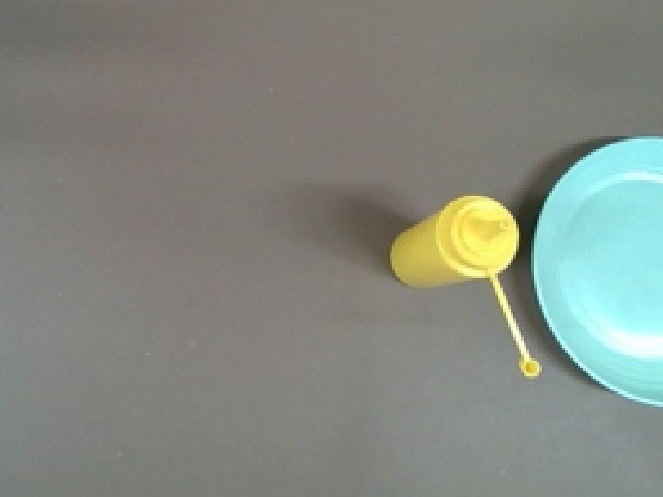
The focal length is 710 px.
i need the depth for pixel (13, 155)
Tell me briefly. 20.2 inches or so.
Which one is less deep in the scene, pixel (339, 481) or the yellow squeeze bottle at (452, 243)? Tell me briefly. I'd say the yellow squeeze bottle at (452, 243).
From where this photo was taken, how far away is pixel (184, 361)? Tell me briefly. Around 20.3 inches.
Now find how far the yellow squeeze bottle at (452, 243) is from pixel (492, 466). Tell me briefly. Looks like 8.4 inches.
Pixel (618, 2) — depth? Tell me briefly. Estimated at 23.1 inches.
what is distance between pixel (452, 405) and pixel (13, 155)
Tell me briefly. approx 14.9 inches
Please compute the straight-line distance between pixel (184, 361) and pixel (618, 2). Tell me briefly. Best guess: 17.8 inches.
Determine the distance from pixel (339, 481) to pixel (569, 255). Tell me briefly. Estimated: 9.4 inches.
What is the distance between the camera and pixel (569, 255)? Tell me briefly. Pixel (569, 255) sits about 21.8 inches away.
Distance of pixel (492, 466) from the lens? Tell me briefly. 21.2 inches from the camera.
